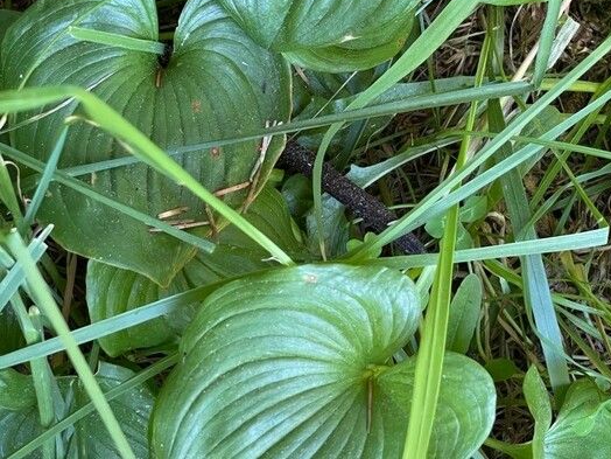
[INFO] the small brown stick at (348,194)_width: 0.7 cm
[INFO] dist the blade of grass crossing leaf at (439,313) to the green leaf at (310,373): 3.8 cm
